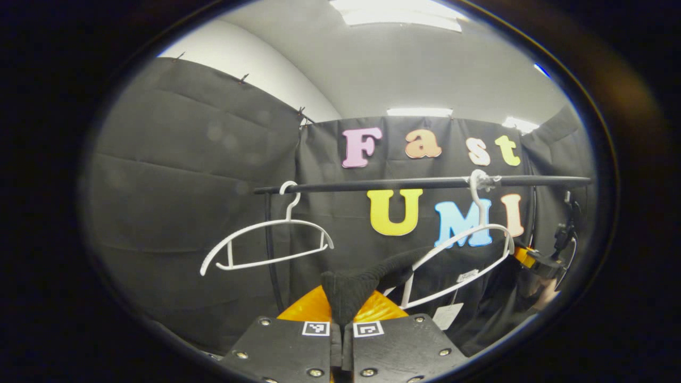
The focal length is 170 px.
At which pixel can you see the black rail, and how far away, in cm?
(415, 184), 25.3 cm

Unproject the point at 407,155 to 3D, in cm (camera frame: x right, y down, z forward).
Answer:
(44.9, -29.7, 104.3)

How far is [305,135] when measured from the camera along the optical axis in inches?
51.25

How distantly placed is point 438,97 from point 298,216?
2794 millimetres

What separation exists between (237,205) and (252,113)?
68.1 cm

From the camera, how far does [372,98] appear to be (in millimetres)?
2447

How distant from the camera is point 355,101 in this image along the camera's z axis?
2614 millimetres

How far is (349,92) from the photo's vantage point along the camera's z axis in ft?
7.782

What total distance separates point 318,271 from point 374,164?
87.0cm

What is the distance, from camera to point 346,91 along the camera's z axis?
7.704 feet

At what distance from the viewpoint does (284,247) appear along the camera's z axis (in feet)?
3.390

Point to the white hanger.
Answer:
(454, 290)

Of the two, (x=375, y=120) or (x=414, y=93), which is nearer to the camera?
(x=375, y=120)

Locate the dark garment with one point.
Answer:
(351, 289)

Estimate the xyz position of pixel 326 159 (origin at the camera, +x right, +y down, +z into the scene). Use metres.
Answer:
(-0.101, -0.287, 1.202)

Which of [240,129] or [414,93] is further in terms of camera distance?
[414,93]

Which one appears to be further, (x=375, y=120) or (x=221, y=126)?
(x=375, y=120)

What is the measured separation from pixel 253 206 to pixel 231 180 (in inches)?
8.62

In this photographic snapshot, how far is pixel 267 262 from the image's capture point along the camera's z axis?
317 mm

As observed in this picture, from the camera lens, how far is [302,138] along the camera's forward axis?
1.300 m
